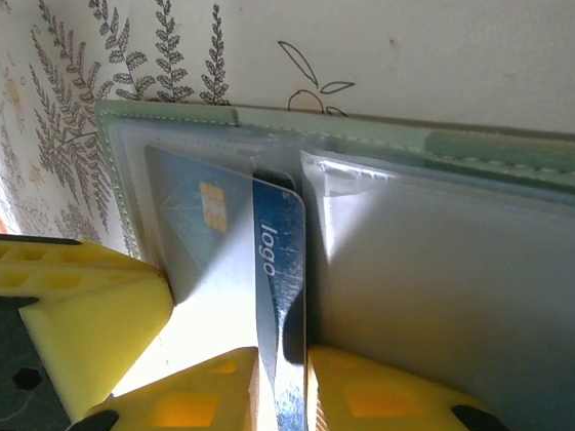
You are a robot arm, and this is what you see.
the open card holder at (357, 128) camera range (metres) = 0.071
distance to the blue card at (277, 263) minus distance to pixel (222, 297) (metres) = -0.028
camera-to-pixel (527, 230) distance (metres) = 0.058
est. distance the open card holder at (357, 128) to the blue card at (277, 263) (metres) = 0.037
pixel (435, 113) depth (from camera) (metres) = 0.062
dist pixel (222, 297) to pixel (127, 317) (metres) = 0.027
